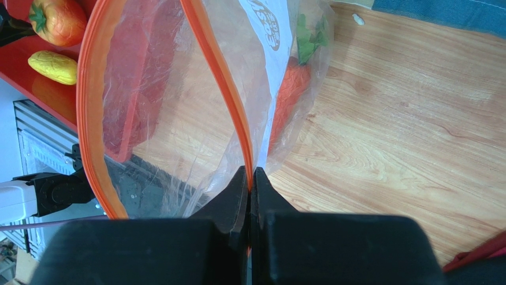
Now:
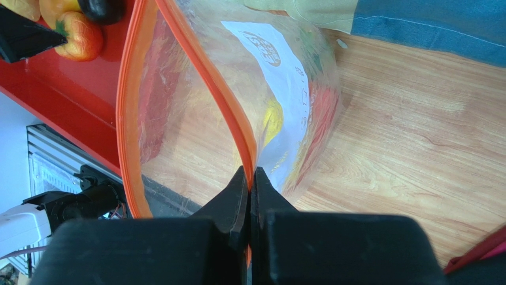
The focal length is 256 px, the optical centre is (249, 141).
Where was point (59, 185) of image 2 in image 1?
[51, 164]
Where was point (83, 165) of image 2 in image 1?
[74, 144]
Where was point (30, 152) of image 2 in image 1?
[19, 129]
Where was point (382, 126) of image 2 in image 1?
[397, 113]
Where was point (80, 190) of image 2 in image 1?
[73, 170]
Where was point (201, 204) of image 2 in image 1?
[196, 189]
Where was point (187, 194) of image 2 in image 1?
[184, 177]
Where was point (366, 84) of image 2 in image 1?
[382, 67]
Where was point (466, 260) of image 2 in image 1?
[473, 257]
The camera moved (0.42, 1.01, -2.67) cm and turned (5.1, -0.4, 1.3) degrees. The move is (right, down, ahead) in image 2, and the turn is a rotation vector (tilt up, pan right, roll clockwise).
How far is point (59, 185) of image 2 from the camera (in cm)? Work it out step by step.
Match in image 1: (51, 164)
Lens distortion: small
Corrected for the turn = (51, 164) rotated by (-5.1, 0.4, -1.3) degrees = (52, 192)
Shift in x = 52 - 59 = -7 px, too small to triangulate
Depth ≈ 65.2 cm
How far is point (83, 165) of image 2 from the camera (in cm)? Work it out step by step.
Match in image 1: (74, 144)
Lens distortion: small
Corrected for the turn = (74, 144) rotated by (-5.1, 0.4, -1.3) degrees = (76, 171)
Shift in x = 76 - 83 = -7 px, too small to triangulate
Depth ≈ 58.5 cm
